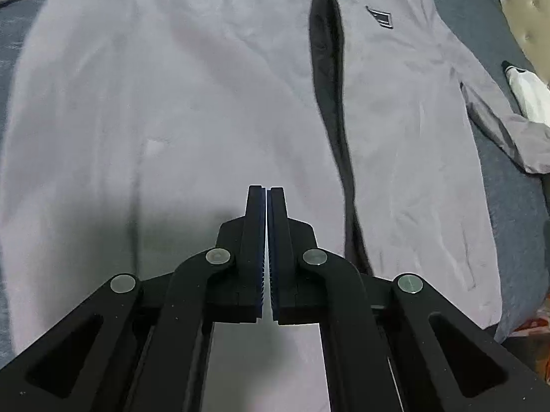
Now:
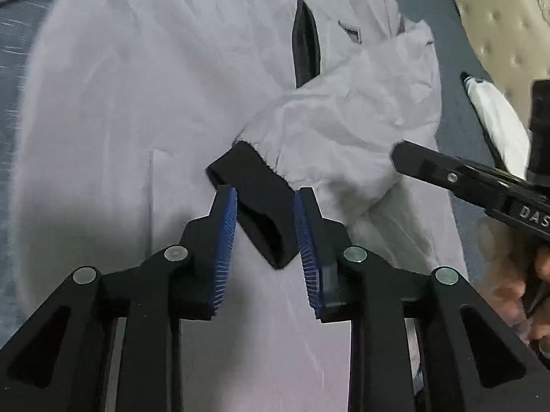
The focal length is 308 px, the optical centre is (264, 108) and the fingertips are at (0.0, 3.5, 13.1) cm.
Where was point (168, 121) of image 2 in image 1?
[164, 109]
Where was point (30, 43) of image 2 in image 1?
[25, 37]
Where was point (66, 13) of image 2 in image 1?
[60, 6]
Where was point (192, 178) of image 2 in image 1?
[190, 167]
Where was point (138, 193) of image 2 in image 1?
[128, 181]
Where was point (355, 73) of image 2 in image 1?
[382, 59]
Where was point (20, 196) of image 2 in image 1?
[7, 182]
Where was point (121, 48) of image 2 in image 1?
[116, 36]
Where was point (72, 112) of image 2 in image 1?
[61, 101]
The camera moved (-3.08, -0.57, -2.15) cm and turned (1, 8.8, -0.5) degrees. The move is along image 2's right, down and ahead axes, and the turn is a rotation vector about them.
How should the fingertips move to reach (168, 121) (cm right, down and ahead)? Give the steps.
Same point in image 1: (164, 109)
Lens distortion: small
Without the rotation = (164, 109) rotated by (-1, -8.8, 0.5) degrees = (108, 113)
Parallax in x = 108 - 168 = -60 px
Pixels from centre = 108 - 264 = -156 px
Depth = (focal length * move right - pixels from centre * move ahead) / parallax = (308 * (-3.08) - (-156) * (-2.15)) / (-60) = (-948.64 - 335.4) / (-60) = -1284.04 / (-60) = 21.4 cm
Right of the camera ~ -6.9 cm
Down from the camera ~ 0.9 cm
From the fingertips = (right, down, depth) - fingertips = (-6.9, 0.9, 21.4) - (0.0, 3.5, 13.1) = (-6.9, -2.6, 8.3) cm
Would closing now pinch that exact spot? no
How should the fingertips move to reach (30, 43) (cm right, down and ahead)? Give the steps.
Same point in image 1: (25, 37)
Lens distortion: too large to triangulate
Depth ~ 16.8 cm
Right of the camera ~ -16.7 cm
Down from the camera ~ -4.7 cm
From the fingertips = (right, down, depth) - fingertips = (-16.7, -4.7, 16.8) - (0.0, 3.5, 13.1) = (-16.7, -8.2, 3.7) cm
Would closing now pinch that exact spot? no
